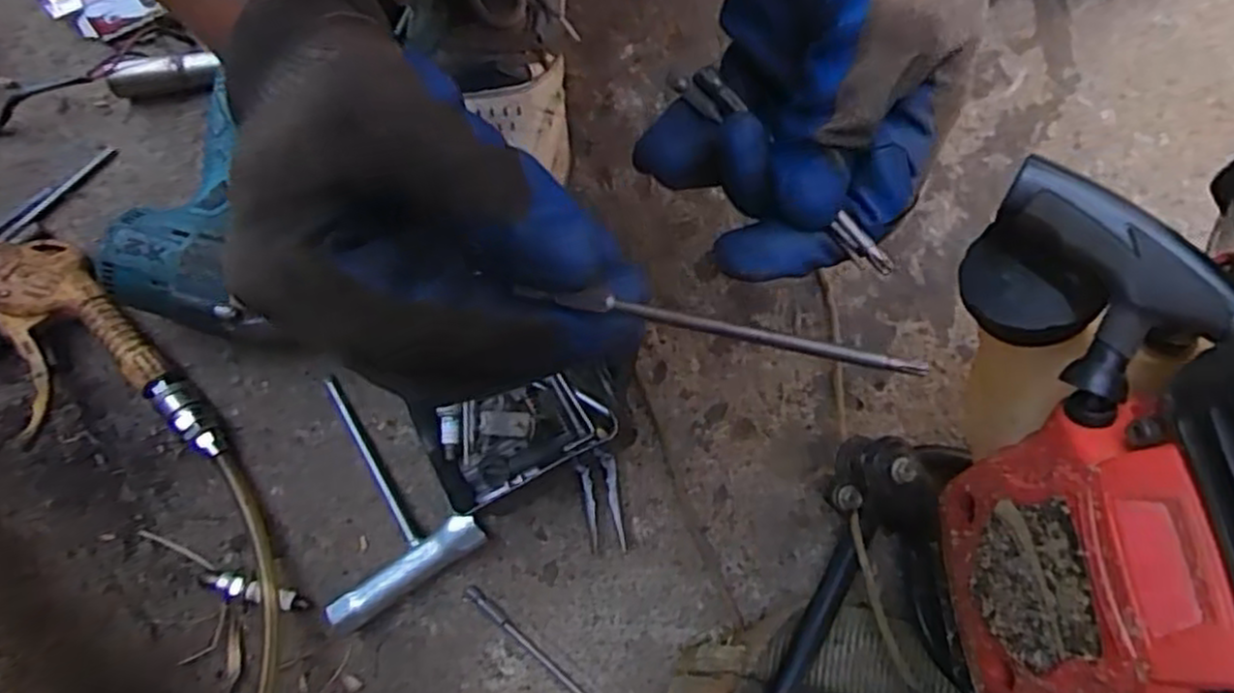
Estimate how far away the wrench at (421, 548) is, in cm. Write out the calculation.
Edges: (334, 376), (336, 634)
Actual span parallel to the image plane: about 14.4 cm
Span in the image = sqrt((336 - 334)^2 + (634 - 376)^2) = 258 px
Focal length: about 760 px
Depth = focal length * actual span / span in the image = 760 * 14.4 / 258 = 42.4 cm
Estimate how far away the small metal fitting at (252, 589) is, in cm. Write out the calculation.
Edges: (198, 578), (311, 606)
Actual span parallel to the image plane: about 6.3 cm
Span in the image = sqrt((311 - 198)^2 + (606 - 578)^2) = 116 px
Depth = focal length * actual span / span in the image = 760 * 6.3 / 116 = 41.3 cm
